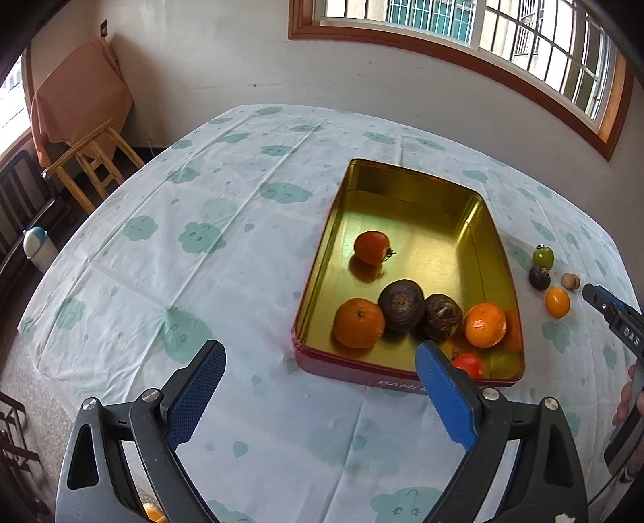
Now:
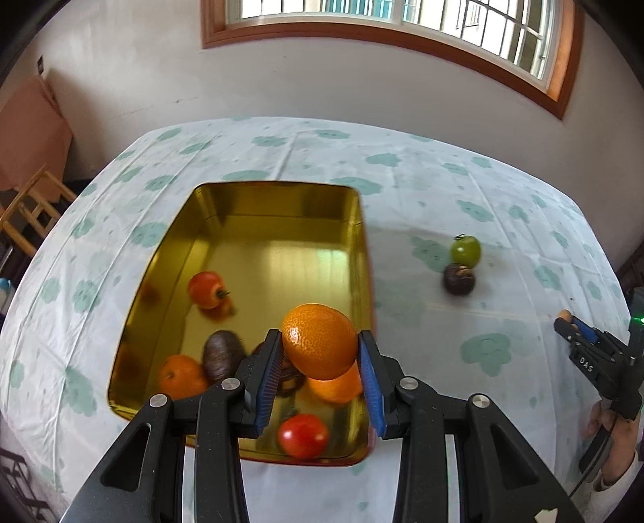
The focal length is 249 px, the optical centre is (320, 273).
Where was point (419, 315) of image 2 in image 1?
[517, 297]
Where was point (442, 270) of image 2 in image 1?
[528, 269]
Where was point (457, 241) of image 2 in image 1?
[538, 249]
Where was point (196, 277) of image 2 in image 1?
[365, 235]
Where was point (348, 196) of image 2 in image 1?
[471, 200]
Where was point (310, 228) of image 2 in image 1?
[439, 218]
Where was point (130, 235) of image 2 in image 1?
[258, 189]
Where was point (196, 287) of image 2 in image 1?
[367, 244]
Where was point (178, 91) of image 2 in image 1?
[258, 75]
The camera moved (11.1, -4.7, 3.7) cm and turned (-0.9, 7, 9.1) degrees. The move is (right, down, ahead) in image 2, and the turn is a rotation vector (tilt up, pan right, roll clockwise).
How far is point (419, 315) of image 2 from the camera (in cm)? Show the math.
Match in image 1: (517, 297)
Lens distortion: too large to triangulate
Estimated depth ≈ 20.6 cm
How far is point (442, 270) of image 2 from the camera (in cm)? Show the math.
Match in image 1: (528, 269)
Lens distortion: too large to triangulate
Estimated depth ≈ 23.8 cm
